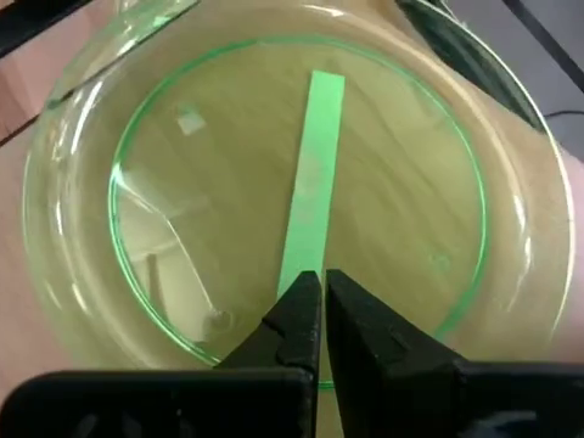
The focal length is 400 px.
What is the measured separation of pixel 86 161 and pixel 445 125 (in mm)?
116

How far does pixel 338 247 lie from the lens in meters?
0.12

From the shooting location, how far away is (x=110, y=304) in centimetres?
10.7

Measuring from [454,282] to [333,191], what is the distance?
4.6 cm

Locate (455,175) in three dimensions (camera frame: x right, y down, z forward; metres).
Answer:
(0.054, -0.014, 0.131)

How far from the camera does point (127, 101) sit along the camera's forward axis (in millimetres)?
124

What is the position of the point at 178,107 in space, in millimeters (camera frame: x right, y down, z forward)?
(-36, -35, 125)

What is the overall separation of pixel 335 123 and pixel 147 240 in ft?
0.23

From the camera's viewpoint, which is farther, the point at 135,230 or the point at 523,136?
the point at 523,136

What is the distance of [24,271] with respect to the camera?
106 millimetres

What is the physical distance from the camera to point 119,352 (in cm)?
10.4

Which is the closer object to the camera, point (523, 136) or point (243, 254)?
point (243, 254)

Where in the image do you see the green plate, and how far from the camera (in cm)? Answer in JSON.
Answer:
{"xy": [290, 195], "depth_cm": 12.2}

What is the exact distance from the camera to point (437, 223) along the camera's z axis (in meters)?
0.12

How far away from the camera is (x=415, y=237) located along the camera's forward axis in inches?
4.84

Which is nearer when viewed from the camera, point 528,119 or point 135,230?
point 135,230

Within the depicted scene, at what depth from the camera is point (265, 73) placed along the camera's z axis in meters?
0.13

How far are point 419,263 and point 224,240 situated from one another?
0.193 feet
